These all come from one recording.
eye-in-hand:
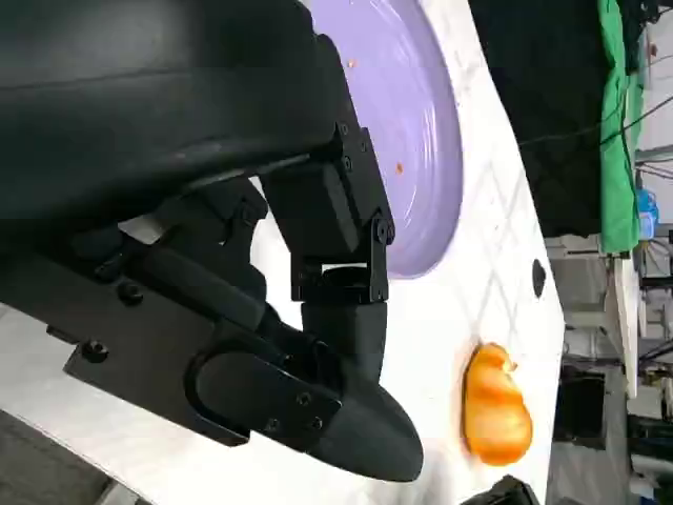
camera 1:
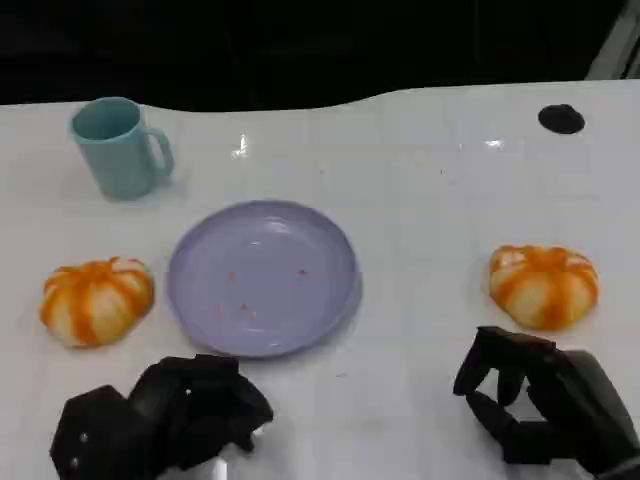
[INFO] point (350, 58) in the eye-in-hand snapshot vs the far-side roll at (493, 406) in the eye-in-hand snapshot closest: point (350, 58) in the eye-in-hand snapshot
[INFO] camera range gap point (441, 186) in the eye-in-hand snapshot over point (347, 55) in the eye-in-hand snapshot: 8cm
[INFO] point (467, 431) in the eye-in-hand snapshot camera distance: 37cm
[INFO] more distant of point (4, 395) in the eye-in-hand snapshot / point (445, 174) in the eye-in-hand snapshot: point (445, 174) in the eye-in-hand snapshot
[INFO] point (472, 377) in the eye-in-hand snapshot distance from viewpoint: 38cm
